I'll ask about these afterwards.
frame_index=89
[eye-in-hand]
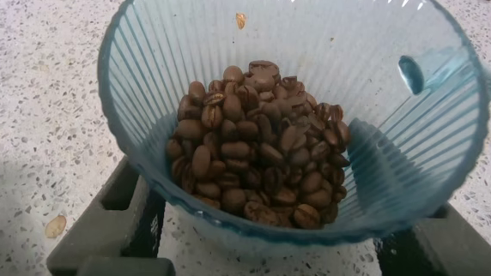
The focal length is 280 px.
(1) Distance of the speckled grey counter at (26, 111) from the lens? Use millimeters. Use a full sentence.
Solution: Relative to the camera, the speckled grey counter at (26, 111) sits at a depth of 176 mm.
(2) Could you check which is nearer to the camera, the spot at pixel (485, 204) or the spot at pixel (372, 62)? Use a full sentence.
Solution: Weighing the spot at pixel (485, 204) against the spot at pixel (372, 62) for camera distance, the nearer is the spot at pixel (372, 62).
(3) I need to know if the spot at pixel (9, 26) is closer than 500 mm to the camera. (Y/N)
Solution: Y
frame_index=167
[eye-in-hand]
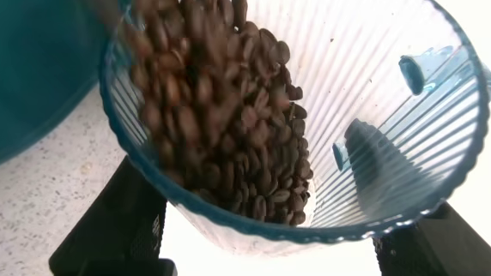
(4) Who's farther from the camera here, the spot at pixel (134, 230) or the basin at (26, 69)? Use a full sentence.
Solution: Between the basin at (26, 69) and the spot at pixel (134, 230), the one that lies farther from the camera is the basin at (26, 69).
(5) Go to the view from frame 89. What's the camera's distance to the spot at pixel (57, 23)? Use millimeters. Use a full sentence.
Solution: The distance between the lens and the spot at pixel (57, 23) is 220 mm.
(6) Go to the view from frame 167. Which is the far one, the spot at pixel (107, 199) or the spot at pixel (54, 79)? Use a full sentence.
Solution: Of the two, the spot at pixel (107, 199) and the spot at pixel (54, 79), the farther is the spot at pixel (54, 79).
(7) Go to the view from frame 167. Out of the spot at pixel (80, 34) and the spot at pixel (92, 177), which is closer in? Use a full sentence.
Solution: The spot at pixel (80, 34) and the spot at pixel (92, 177) differ in depth, and the closer of them is the spot at pixel (80, 34).
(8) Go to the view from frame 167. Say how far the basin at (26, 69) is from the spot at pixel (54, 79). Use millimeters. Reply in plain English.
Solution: Straight-line distance, the basin at (26, 69) to the spot at pixel (54, 79): 10 mm.
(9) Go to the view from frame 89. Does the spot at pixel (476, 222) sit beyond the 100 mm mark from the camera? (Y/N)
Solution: Y
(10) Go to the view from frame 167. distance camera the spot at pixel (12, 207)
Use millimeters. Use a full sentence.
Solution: The camera sees the spot at pixel (12, 207) at a depth of 193 mm.
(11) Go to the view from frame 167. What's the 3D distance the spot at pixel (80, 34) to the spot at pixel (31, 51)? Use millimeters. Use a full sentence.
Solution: As the crow flies, the spot at pixel (80, 34) to the spot at pixel (31, 51) is 19 mm.
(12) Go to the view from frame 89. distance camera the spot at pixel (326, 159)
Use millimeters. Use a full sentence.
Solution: The estimated depth of the spot at pixel (326, 159) from the camera is 113 mm.
